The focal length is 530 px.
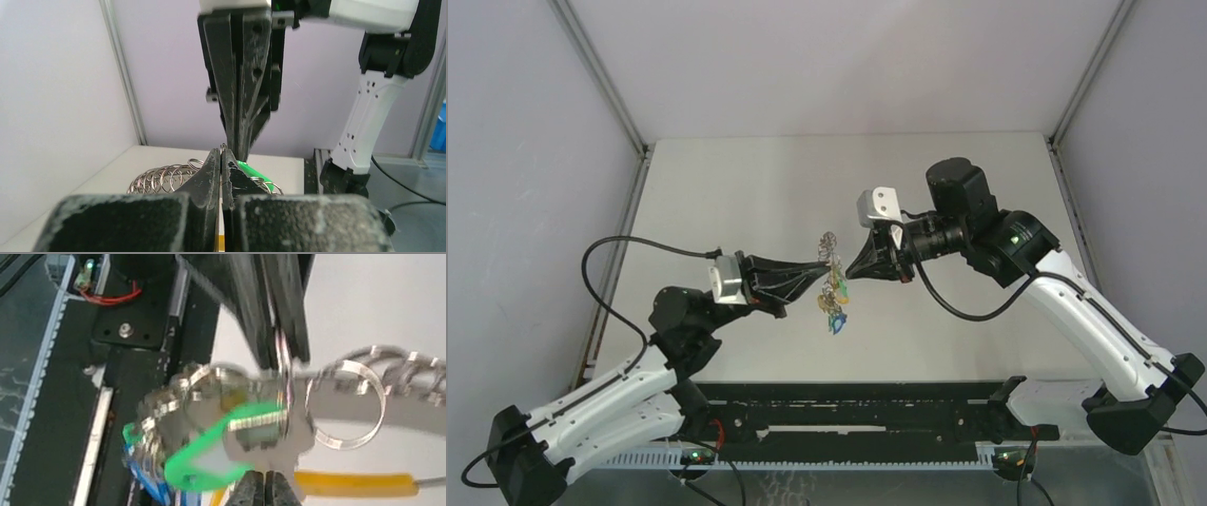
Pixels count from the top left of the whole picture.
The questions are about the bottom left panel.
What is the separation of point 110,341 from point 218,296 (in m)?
0.388

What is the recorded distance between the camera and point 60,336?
55.1 centimetres

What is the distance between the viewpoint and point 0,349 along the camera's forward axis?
548mm

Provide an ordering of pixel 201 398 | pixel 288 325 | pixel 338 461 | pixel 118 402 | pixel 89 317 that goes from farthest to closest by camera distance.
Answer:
pixel 89 317
pixel 118 402
pixel 338 461
pixel 201 398
pixel 288 325

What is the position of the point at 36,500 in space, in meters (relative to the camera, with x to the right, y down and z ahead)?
(-0.166, 0.109, 0.480)

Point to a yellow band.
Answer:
(358,484)

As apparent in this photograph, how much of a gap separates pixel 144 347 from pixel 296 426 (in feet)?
1.357

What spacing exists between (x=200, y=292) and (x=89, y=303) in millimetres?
115

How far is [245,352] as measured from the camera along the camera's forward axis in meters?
0.542

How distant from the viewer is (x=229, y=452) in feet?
0.498

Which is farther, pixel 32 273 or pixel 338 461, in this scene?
pixel 32 273

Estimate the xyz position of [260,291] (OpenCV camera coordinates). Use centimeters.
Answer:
(1.0, -2.2, 13.3)

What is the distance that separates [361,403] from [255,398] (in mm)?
29

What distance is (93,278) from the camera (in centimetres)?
57.9

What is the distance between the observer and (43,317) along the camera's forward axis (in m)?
0.562

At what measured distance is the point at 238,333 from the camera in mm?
552

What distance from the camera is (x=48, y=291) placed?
0.576 metres

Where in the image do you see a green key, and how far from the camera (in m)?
(204, 452), 0.157 m

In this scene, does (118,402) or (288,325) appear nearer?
(288,325)
